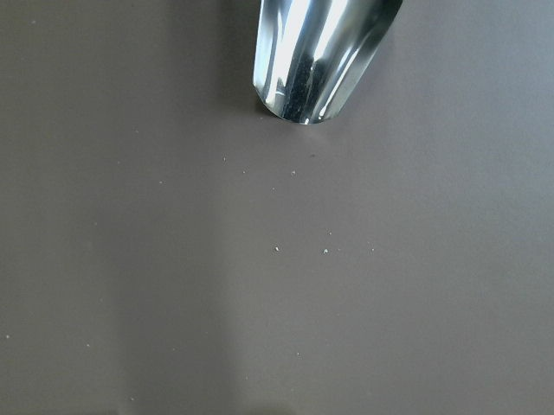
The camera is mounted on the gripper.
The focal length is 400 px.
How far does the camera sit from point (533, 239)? 32.6 centimeters.
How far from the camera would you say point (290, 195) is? 32.0 centimeters.
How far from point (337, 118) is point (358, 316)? 16.1 centimeters.
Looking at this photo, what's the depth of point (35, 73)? 31.2 centimeters.
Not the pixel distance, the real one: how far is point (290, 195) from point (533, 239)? 20.2 centimeters.
